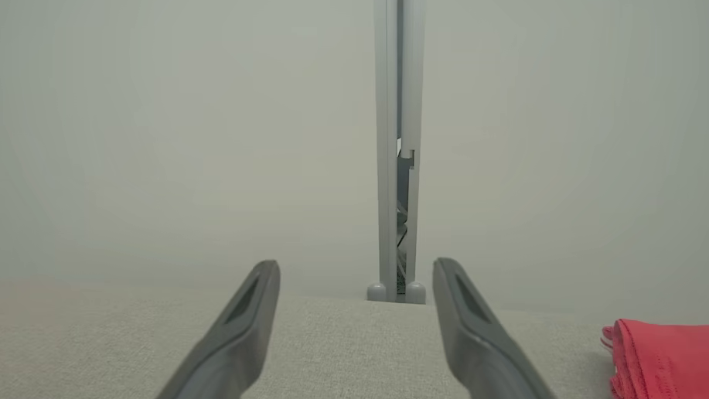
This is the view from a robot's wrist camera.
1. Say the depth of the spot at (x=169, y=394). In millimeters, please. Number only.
64
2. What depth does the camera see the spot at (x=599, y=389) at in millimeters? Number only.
291
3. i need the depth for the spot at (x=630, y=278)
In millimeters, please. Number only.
657
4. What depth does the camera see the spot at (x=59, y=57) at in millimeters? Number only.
711
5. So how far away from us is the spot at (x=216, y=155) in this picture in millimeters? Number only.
723
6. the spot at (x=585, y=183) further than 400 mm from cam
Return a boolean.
True
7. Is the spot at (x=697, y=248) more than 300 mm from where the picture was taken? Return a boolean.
True
